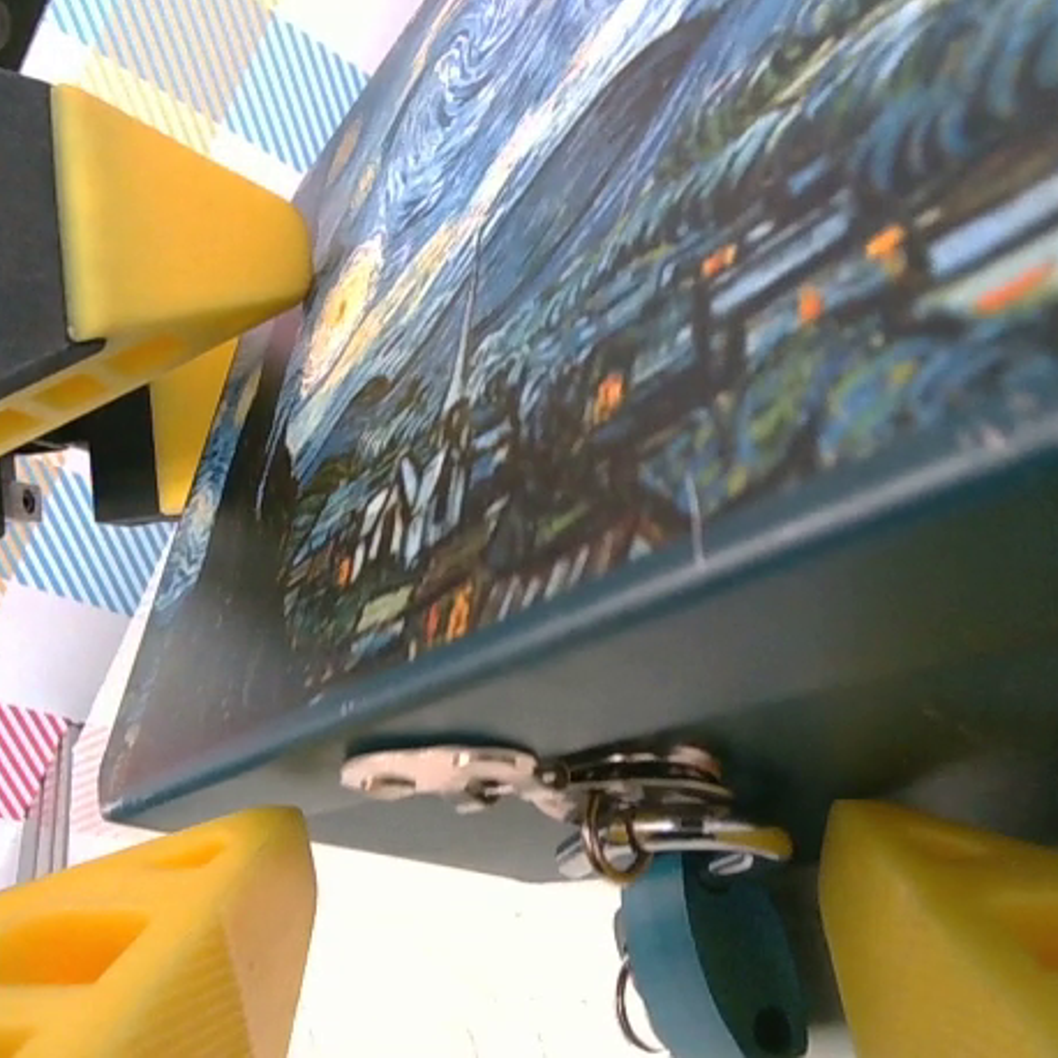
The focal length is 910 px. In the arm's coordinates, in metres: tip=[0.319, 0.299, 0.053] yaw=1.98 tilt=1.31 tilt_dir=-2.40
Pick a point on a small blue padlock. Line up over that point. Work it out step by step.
Small blue padlock: pixel (712, 966)
Where the gripper would land: (679, 880)
Gap right in the picture: about -0.001 m
Gap up in the picture: about -0.008 m
Picture right, in the arm's axes = (cos(yaw), sin(yaw)) = (cos(1.98), sin(1.98)) = (-0.398, 0.917)
Picture up, in the arm's axes = (-sin(yaw), cos(yaw)) = (-0.917, -0.398)
Move = gap right * picture right + gap up * picture up = -0.001 * (-0.398, 0.917) + (-0.008) * (-0.917, -0.398) = (0.008, 0.002) m
Target = tip + move = (0.319, 0.299) + (0.008, 0.002) = (0.327, 0.301) m
Length of the move = sqrt(0.008^2 + 0.002^2) = 0.008 m
Lined up already (within 0.02 m)? 0.008 < 0.02, so yes
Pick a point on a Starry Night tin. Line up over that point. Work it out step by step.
Starry Night tin: pixel (793, 252)
Where the gripper would land: (679, 880)
Gap right in the picture: about 0.057 m
Gap up in the picture: about 0.011 m
Picture right, in the arm's axes = (cos(yaw), sin(yaw)) = (cos(1.98), sin(1.98)) = (-0.398, 0.917)
Picture up, in the arm's axes = (-sin(yaw), cos(yaw)) = (-0.917, -0.398)
Move = gap right * picture right + gap up * picture up = 0.057 * (-0.398, 0.917) + 0.011 * (-0.917, -0.398) = (-0.033, 0.048) m
Target = tip + move = (0.319, 0.299) + (-0.033, 0.048) = (0.286, 0.347) m
Length of the move = sqrt((-0.033)^2 + 0.048^2) = 0.058 m
Lined up already (within 0.02 m)? 0.058 >= 0.02, so no
